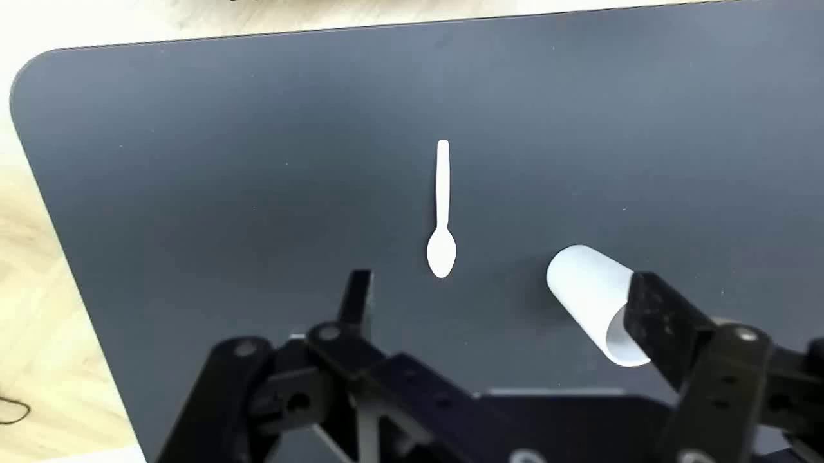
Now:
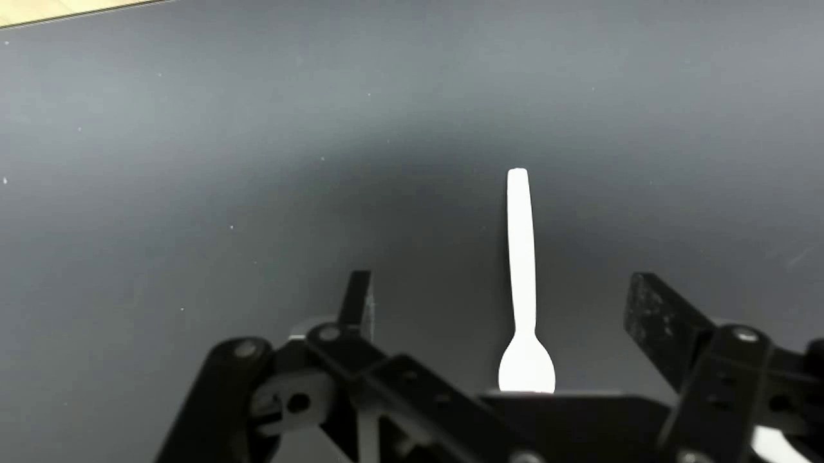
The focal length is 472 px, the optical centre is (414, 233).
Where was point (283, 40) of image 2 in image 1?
[324, 62]
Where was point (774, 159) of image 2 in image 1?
[567, 141]
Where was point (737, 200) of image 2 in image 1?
[549, 161]
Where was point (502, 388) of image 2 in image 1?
[428, 257]
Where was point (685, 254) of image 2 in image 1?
[523, 188]
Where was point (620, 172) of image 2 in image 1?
[494, 144]
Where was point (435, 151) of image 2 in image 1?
[401, 128]
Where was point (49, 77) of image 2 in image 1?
[187, 73]
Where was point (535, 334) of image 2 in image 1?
[447, 228]
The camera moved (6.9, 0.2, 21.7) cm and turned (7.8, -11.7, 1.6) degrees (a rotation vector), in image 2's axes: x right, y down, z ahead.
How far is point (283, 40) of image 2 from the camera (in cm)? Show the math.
In image 1: (324, 62)
Lens distortion: small
With the camera's turn undone = (324, 62) rotated by (-7.8, 11.7, -1.6) degrees = (420, 135)
Disparity in x = 420 - 283 = 137 px
Pixels from centre = 420 - 414 = 6 px
Depth = (focal length * move right - pixels from centre * move ahead) / disparity = (472 * 6.9 - 6 * 21.7) / 137 = (3256.8 - 130.2) / 137 = 3126.6 / 137 = 22.8 cm
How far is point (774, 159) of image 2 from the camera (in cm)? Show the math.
In image 1: (567, 141)
Lens distortion: small
With the camera's turn undone = (567, 141) rotated by (-7.8, 11.7, -1.6) degrees = (677, 195)
Disparity in x = 677 - 774 = -97 px
Pixels from centre = 677 - 414 = 263 px
Depth = (focal length * move right - pixels from centre * move ahead) / disparity = (472 * 6.9 - 263 * 21.7) / (-97) = (3256.8 - 5707.1) / (-97) = -2450.3 / (-97) = 25.3 cm
